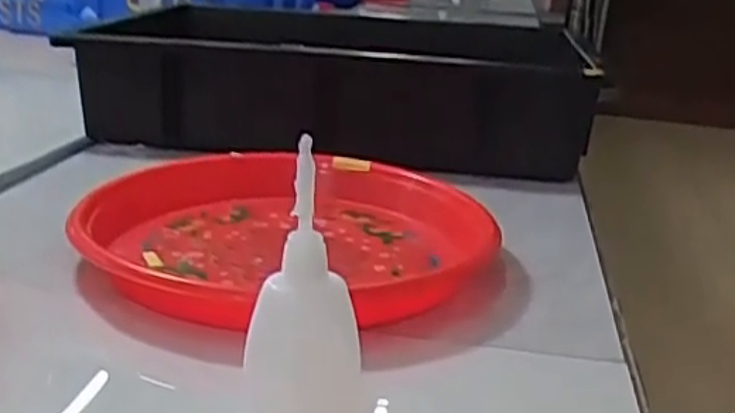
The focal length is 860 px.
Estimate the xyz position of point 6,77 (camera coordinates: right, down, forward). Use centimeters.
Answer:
(-38.3, -13.7, 91.0)

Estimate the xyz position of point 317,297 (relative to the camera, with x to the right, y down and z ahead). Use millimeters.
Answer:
(-18, 33, 314)

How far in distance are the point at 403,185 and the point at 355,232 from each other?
62 mm

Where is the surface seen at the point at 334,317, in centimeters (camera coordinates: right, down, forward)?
(-1.2, 4.1, 31.9)

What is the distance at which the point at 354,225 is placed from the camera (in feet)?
1.784

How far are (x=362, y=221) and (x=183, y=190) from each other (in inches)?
4.74

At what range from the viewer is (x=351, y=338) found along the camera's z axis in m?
0.323

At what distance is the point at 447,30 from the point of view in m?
0.939

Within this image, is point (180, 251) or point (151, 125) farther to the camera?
point (151, 125)

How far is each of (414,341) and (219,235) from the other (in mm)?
163

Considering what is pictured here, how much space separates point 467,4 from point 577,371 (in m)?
2.040

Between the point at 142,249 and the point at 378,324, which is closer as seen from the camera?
the point at 378,324

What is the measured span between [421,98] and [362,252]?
0.238 metres

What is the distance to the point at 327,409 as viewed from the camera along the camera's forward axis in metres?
0.323

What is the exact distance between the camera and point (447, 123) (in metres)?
0.751

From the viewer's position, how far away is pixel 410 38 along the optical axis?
101.3 cm

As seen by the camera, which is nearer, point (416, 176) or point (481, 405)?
point (481, 405)

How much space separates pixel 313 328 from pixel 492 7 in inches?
79.63

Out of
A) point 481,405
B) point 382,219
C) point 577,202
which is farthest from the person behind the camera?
point 577,202

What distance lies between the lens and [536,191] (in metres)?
0.660

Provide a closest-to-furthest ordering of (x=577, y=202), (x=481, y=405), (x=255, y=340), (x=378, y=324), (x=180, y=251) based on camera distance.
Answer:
(x=255, y=340) → (x=481, y=405) → (x=378, y=324) → (x=180, y=251) → (x=577, y=202)

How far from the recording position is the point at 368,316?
1.384 ft

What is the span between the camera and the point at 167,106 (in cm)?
69.1
